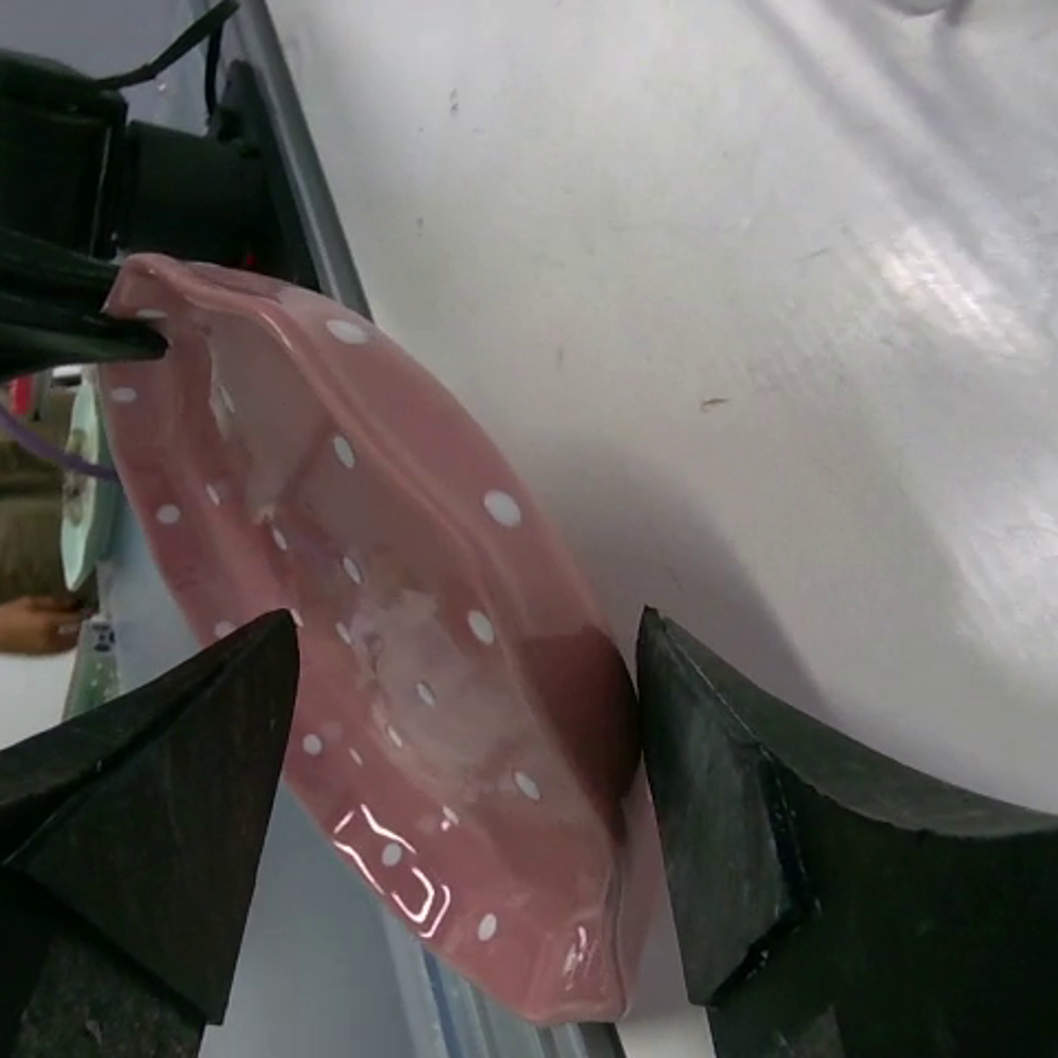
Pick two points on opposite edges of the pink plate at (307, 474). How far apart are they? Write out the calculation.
Physical span ≈ 16.2 cm
Edges: (177, 262), (628, 991)
Apparent span = √((628 − 177)² + (991 − 262)²) = 857 px
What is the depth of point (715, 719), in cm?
9.7
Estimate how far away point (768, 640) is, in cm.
17.4
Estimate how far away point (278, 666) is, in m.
0.136
